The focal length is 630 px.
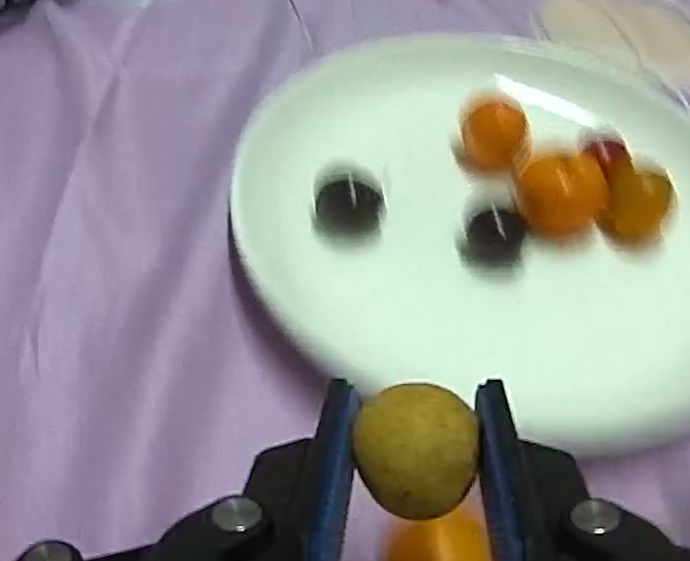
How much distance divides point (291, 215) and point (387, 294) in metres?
0.06

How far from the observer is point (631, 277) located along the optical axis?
10.62 inches

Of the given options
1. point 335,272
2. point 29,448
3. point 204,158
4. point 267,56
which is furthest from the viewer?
point 267,56

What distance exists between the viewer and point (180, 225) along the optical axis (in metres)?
0.29

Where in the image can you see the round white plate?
(311, 304)

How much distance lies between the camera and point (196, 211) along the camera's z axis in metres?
0.29

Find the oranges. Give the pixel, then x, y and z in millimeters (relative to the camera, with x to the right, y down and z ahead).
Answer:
[557, 191], at (94, -39, 266)

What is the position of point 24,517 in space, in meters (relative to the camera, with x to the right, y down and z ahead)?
(-0.118, 0.087, 0.196)

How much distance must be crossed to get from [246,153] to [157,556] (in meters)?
0.22

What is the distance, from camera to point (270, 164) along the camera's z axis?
0.933ft

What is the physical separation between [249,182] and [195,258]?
0.04 m

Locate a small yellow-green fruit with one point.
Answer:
(416,452)

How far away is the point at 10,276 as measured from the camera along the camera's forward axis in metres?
0.27

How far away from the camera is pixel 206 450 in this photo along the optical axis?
21.7cm

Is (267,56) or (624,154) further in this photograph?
(267,56)

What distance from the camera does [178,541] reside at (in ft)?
0.24

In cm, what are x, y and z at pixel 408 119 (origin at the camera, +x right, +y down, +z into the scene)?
(3.4, -8.8, 33.6)

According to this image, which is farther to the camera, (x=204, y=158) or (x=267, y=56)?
(x=267, y=56)

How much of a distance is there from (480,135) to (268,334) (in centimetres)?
14.0

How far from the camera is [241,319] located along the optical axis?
255mm
